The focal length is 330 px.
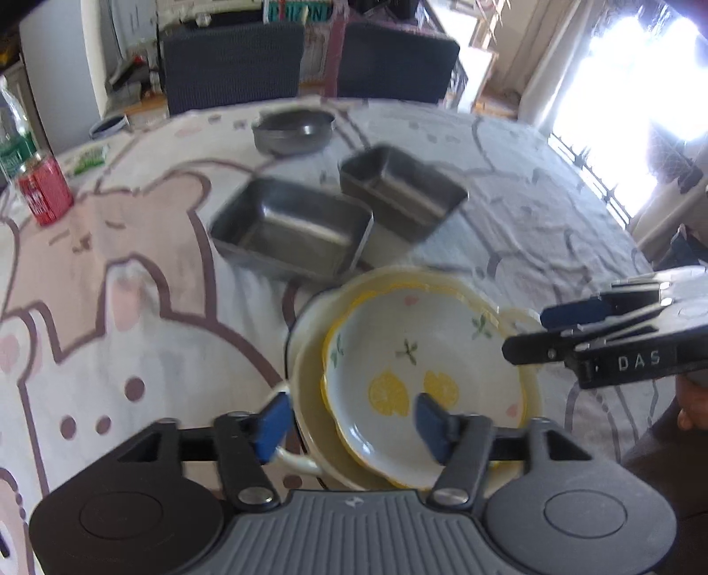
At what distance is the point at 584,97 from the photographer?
1.799 meters

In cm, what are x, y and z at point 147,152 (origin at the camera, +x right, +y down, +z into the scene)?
(-31.6, -26.3, 38.6)

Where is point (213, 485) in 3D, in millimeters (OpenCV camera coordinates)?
(-104, 122, 211)

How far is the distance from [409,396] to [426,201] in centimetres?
26.9

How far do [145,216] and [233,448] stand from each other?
1.196 ft

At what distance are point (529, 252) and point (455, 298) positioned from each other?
227 millimetres

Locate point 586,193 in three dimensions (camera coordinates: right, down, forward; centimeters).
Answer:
(50.6, -28.1, 54.3)

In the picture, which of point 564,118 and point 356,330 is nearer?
point 356,330

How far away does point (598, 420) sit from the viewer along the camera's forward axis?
288 millimetres

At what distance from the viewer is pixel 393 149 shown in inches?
15.10

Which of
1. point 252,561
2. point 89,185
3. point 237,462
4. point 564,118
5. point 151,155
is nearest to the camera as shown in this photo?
point 252,561

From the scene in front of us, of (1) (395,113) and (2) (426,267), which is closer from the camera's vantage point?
(2) (426,267)

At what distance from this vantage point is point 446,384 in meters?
0.251

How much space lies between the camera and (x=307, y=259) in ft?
1.067

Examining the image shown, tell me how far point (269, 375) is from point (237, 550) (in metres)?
0.224

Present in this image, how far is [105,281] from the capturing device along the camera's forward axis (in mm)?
275

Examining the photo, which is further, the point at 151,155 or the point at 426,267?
the point at 151,155

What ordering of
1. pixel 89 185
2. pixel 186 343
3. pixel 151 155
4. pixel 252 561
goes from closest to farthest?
pixel 252 561 < pixel 186 343 < pixel 89 185 < pixel 151 155

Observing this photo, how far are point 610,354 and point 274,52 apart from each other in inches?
39.08

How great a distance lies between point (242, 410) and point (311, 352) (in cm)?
8.5

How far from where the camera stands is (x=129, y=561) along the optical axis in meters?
0.035

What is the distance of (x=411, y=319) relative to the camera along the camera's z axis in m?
0.261

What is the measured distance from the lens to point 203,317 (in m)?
0.278
